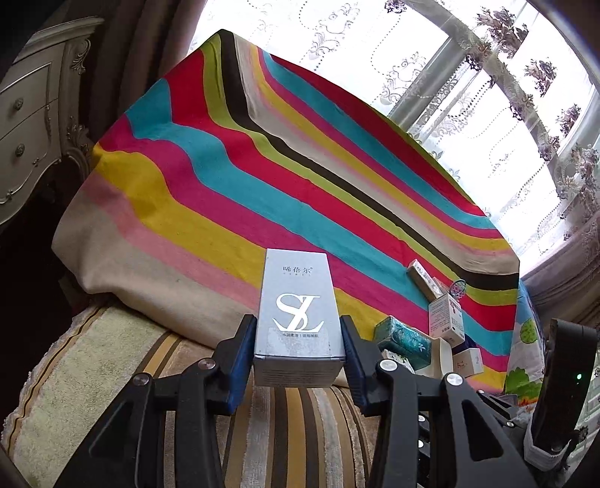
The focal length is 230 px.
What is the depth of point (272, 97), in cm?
40.8
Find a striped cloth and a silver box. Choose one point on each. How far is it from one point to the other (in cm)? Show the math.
Striped cloth: at (242, 153), depth ≈ 29.7 cm
Silver box: at (299, 346), depth ≈ 9.6 cm
Difference across the image ≈ 20.3 cm
Depth difference = 29.7 − 9.6 = 20.1 cm
Distance = √(difference across the image² + depth difference²) = √(20.3² + 20.1²) = 28.6 cm
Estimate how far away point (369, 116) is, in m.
0.509
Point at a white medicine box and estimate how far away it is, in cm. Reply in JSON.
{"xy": [444, 311], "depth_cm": 26.8}
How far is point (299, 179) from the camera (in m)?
0.336
